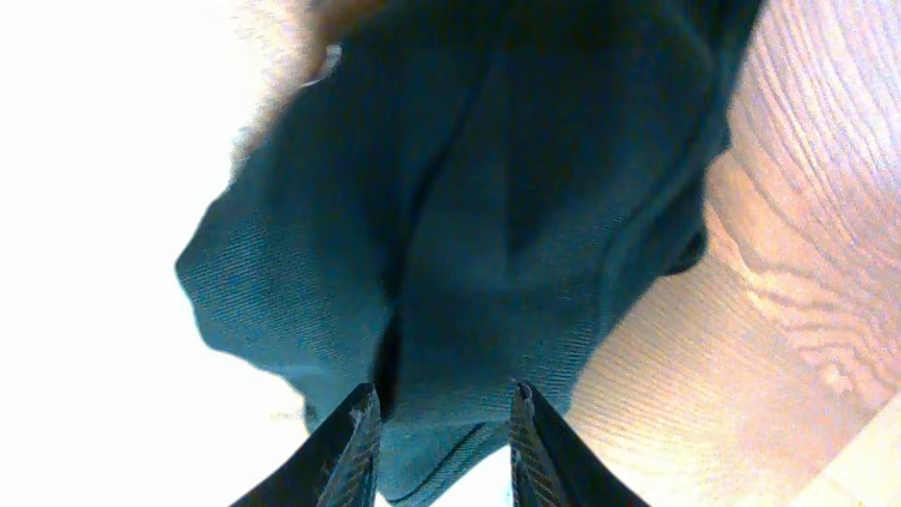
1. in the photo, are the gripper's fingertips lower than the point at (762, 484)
No.
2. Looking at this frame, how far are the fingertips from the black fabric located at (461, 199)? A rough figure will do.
That's about 8 centimetres.
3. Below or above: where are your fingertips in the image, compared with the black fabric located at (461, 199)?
The fingertips appear below the black fabric located at (461, 199) in the image.
